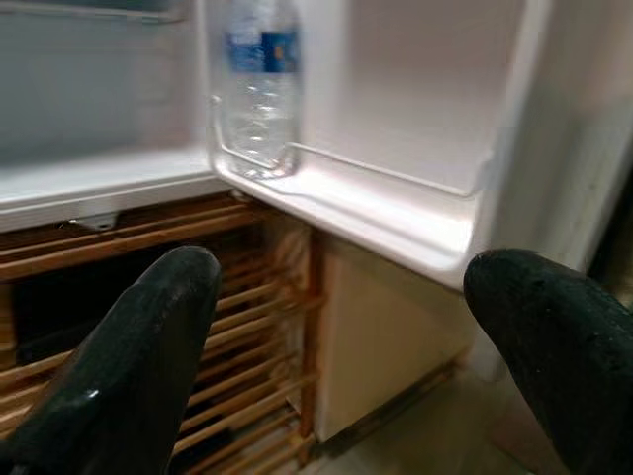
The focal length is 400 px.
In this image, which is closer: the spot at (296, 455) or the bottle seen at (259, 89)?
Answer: The bottle seen at (259, 89).
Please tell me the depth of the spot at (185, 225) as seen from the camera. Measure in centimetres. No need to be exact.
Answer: 47 cm.
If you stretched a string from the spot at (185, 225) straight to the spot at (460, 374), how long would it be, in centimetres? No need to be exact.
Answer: 87 cm.
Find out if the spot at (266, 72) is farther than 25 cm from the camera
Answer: Yes.
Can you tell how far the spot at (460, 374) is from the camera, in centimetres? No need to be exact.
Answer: 105 cm.
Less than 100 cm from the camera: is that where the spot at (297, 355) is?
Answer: Yes.
